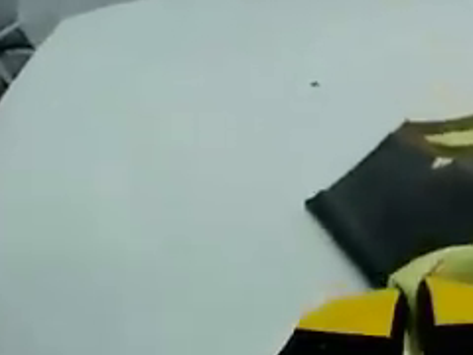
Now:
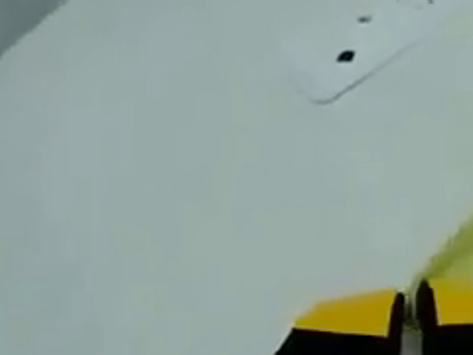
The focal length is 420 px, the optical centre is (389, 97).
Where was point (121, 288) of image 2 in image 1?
[178, 136]
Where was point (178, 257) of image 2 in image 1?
[212, 131]
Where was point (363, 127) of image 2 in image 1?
[311, 110]
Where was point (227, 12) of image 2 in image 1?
[273, 46]
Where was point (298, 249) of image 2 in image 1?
[264, 139]
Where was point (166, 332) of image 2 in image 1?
[195, 152]
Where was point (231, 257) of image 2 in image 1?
[236, 135]
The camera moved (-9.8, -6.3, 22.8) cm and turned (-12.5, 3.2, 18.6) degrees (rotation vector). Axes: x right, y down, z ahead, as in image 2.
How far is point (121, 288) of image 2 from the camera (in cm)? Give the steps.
Same point in image 1: (178, 136)
Lens distortion: too large to triangulate
Estimated depth: about 15.2 cm
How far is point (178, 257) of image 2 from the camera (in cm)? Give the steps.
Same point in image 1: (212, 131)
Lens distortion: too large to triangulate
Estimated depth: about 16.0 cm
